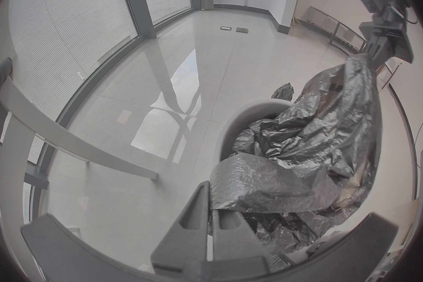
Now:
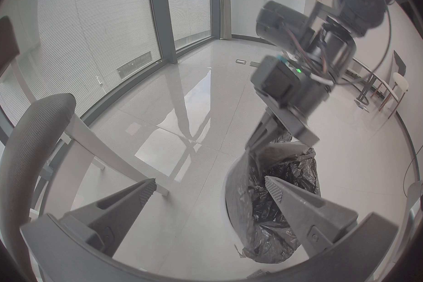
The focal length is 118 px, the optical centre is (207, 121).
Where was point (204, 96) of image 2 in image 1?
[190, 66]
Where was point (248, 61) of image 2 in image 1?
[233, 28]
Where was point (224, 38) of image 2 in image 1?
[206, 8]
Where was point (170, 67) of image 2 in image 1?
[149, 42]
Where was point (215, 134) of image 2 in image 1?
[206, 103]
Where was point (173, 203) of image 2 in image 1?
[169, 186]
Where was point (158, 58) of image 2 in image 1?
[135, 35]
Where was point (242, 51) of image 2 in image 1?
[227, 19]
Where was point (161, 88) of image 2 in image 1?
[142, 66]
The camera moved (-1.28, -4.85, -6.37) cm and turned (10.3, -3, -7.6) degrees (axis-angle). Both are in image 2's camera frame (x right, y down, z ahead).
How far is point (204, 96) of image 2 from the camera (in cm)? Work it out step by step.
Match in image 1: (190, 66)
Lens distortion: small
With the camera's turn undone = (190, 66) rotated by (-10.3, 3, 7.6) degrees = (203, 89)
Disparity in y = 89 - 96 = -7 px, too small to triangulate
Estimated depth ~ 78.8 cm
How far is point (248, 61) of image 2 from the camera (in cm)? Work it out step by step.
Match in image 1: (233, 28)
Lens distortion: too large to triangulate
Estimated depth ~ 121.6 cm
